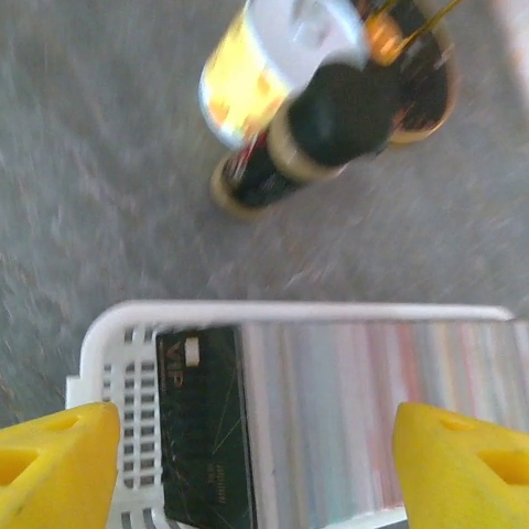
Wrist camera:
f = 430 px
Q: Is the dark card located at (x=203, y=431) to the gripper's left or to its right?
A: Left.
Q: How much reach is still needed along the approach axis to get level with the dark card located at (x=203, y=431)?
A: 6.0 cm.
